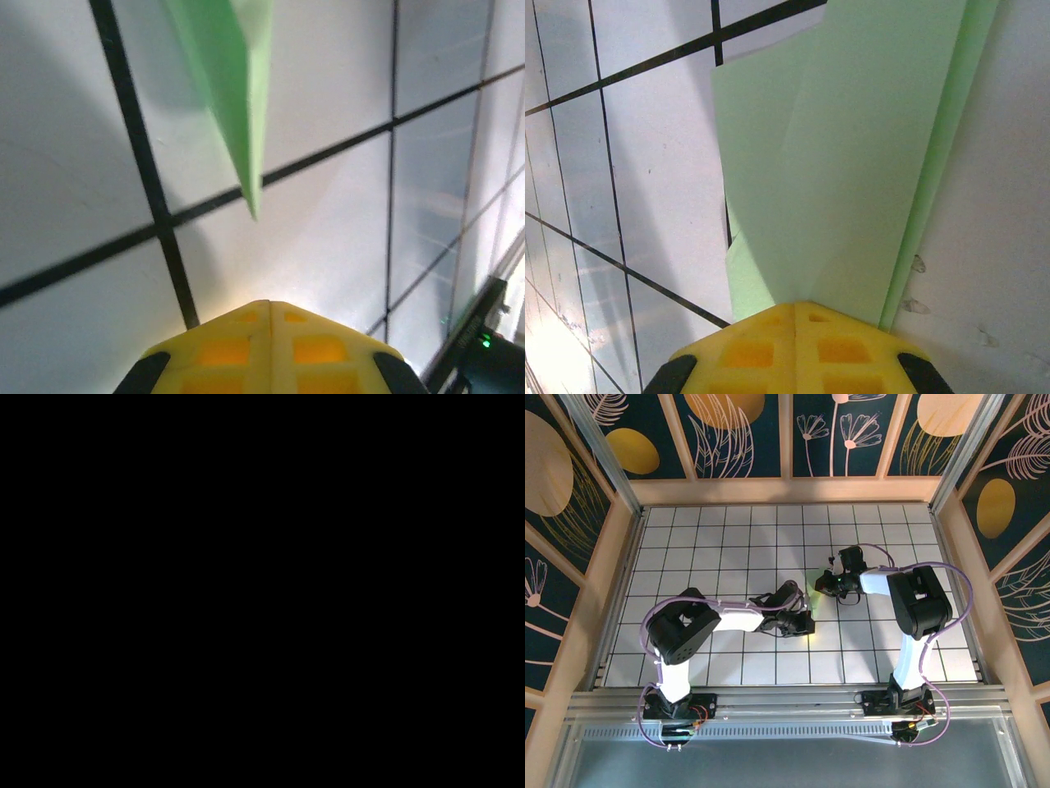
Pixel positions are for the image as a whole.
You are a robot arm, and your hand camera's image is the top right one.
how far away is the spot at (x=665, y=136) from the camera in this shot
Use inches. 5.1 in
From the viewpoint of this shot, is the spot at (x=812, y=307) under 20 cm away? yes
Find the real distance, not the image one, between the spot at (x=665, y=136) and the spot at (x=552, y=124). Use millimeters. 165 mm
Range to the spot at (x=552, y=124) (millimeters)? 234 mm
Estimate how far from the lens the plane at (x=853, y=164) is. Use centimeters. 7.5 cm
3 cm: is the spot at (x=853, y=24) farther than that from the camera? yes
